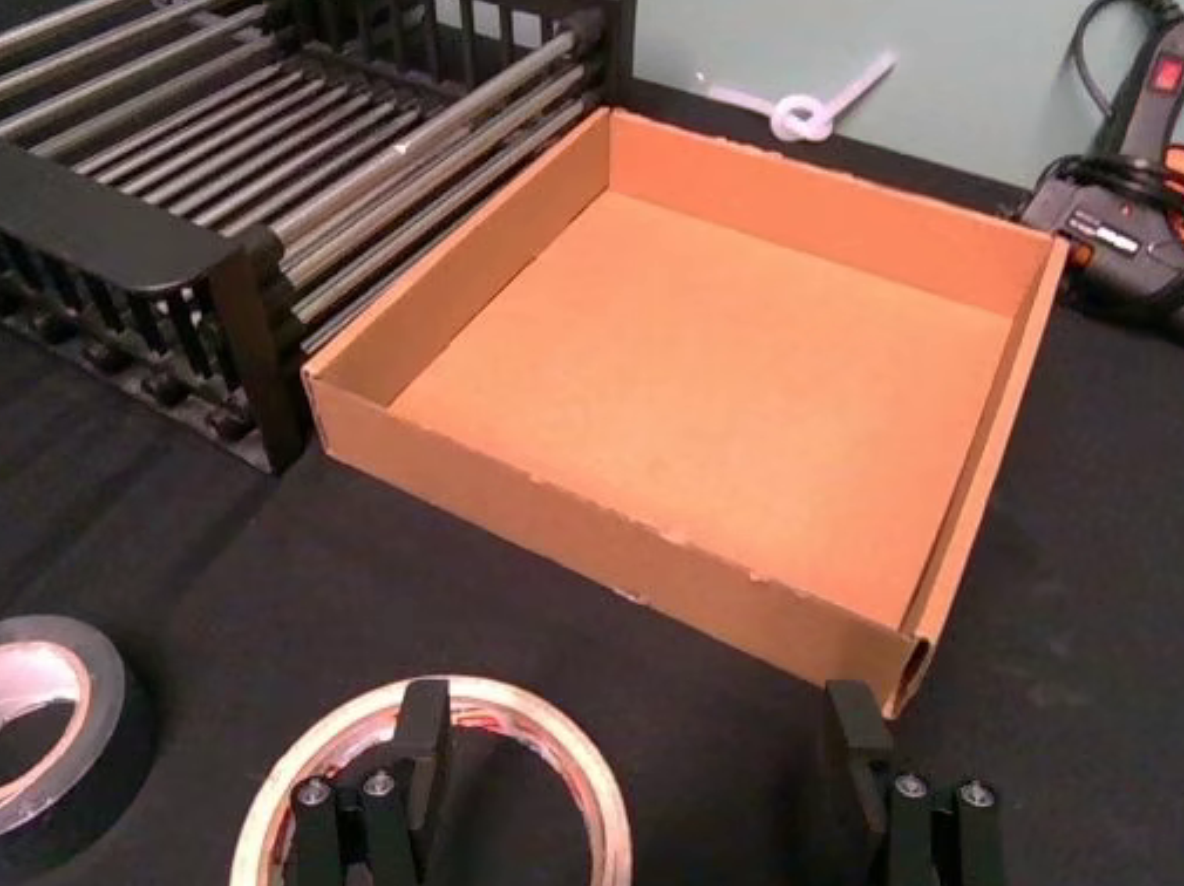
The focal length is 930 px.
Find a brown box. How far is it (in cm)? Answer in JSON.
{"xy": [718, 371], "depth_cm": 34.4}
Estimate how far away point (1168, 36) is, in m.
0.35
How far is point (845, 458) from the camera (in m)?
0.31
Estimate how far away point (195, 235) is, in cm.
25.4
